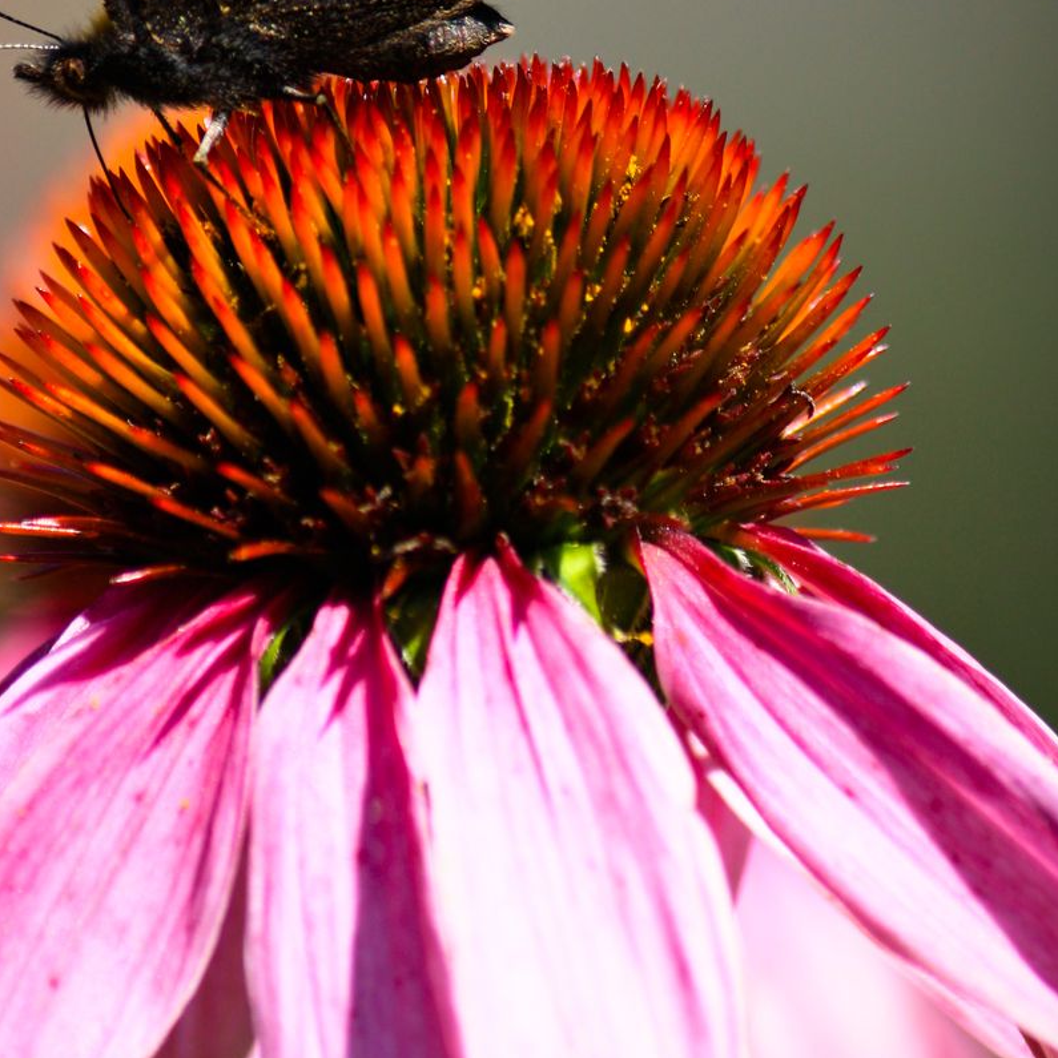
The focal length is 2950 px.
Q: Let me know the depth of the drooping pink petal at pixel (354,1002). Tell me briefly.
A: I'd say 0.101 m.
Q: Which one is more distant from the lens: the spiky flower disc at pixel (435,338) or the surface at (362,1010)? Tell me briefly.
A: The spiky flower disc at pixel (435,338), it's more distant.
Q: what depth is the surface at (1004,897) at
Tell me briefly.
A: Maybe 0.105 m.
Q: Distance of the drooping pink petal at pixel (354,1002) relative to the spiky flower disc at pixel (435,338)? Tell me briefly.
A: It comes to 0.031 m.
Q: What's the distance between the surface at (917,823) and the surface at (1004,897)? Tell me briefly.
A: 0.004 m
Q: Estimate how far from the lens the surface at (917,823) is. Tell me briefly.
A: 0.108 m.
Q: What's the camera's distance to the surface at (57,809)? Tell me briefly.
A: 0.113 m from the camera.
